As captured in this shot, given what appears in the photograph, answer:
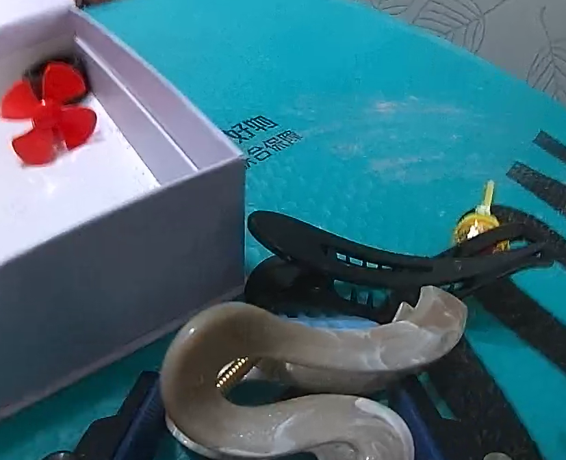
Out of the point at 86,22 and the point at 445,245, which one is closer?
the point at 445,245

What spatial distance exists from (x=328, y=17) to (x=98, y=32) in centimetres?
23.1

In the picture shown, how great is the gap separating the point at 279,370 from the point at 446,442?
45 mm

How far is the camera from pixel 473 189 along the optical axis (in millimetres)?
206

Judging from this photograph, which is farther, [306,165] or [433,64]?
[433,64]

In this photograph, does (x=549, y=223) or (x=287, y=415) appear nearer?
(x=287, y=415)

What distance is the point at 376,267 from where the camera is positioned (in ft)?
0.450

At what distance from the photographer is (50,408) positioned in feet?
0.365

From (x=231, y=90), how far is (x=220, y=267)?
6.17 inches

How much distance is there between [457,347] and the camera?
14.1cm

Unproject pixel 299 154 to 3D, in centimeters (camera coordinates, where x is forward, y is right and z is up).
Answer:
(21.0, 0.8, 3.8)

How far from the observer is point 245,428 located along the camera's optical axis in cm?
8.3

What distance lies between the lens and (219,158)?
0.396 ft

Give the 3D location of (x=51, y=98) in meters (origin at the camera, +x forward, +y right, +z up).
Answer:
(0.189, -0.120, 0.072)

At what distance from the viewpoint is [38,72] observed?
0.225 m

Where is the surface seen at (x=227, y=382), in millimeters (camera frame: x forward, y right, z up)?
(89, -12, -34)

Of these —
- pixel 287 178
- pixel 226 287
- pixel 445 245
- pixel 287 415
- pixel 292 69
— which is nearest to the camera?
pixel 287 415

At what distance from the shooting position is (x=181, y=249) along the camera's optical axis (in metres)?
0.117

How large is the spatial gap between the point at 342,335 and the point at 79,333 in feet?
0.244

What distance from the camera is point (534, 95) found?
0.972 feet

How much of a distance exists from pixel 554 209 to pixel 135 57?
22.9 centimetres

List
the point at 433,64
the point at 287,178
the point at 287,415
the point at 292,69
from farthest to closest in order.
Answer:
1. the point at 433,64
2. the point at 292,69
3. the point at 287,178
4. the point at 287,415

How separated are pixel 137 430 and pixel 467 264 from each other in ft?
0.387
